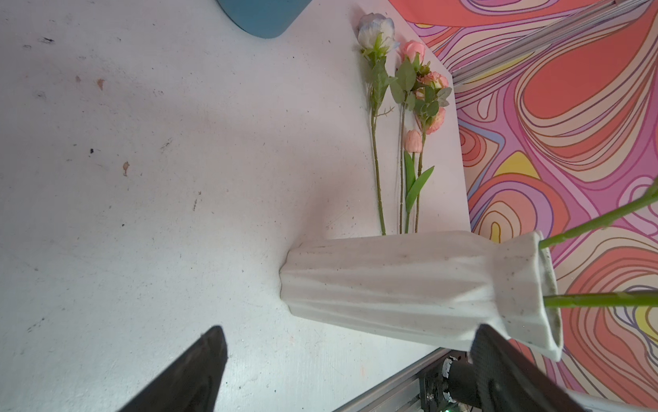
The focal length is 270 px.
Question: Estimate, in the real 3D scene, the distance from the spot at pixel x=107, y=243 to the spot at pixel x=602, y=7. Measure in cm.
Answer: Approx. 104 centimeters

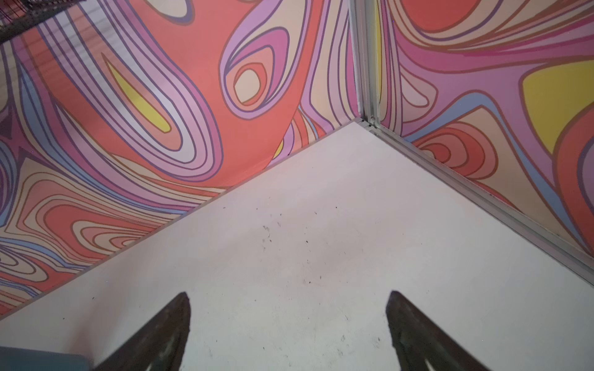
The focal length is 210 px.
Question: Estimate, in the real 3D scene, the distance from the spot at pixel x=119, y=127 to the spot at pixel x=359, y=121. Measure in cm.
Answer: Approx. 55 centimeters

